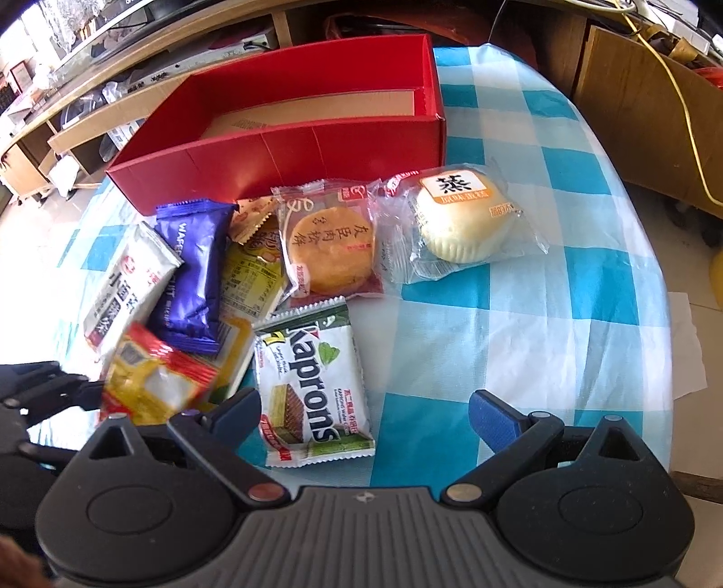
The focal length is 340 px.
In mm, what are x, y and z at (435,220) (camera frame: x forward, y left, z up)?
(168, -37, 49)

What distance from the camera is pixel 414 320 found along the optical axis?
19.4 cm

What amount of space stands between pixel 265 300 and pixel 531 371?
0.165 meters

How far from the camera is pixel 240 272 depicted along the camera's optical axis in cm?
20.6

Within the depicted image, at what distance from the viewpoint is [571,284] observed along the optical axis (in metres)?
0.187

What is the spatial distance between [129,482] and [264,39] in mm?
518

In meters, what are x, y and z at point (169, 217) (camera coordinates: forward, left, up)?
(0.203, 0.138, 0.069)

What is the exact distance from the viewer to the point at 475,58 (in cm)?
31.0

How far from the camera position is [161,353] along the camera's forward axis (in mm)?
169

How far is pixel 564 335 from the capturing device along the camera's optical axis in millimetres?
176

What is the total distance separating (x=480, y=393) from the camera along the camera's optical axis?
125mm

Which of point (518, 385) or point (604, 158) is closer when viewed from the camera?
point (518, 385)

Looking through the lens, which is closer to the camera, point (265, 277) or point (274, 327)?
point (274, 327)

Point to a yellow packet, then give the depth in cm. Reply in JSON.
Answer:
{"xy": [251, 275], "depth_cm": 20.7}

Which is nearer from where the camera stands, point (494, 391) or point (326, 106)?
point (494, 391)

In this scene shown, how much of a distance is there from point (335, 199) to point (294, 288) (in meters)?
0.061

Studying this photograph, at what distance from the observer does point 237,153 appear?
0.666ft

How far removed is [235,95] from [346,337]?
0.338 metres

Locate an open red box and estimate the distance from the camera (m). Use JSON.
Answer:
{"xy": [289, 149], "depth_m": 0.199}
